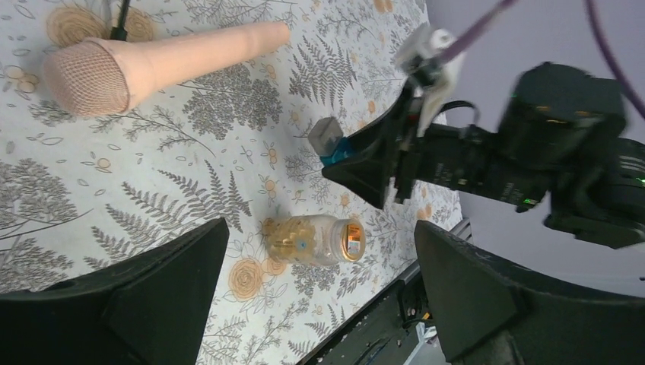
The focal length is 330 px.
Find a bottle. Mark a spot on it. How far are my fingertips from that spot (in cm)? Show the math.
Where the fingertips would meet: at (319, 227), depth ≈ 14.9 cm
Bottle: at (312, 239), depth ≈ 30.1 cm
Ahead = object depth - fingertip depth = 30.1 - 14.9 = 15.2 cm
Right of the fingertips ≈ -0.9 cm
Down from the fingertips ≈ 3.1 cm
Straight-line distance = √(ahead² + right² + down²) = √(15.2² + (-0.9)² + 3.1²) = 15.5 cm
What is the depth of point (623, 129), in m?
0.21
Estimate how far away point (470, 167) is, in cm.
28.2
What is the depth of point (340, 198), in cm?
44.3
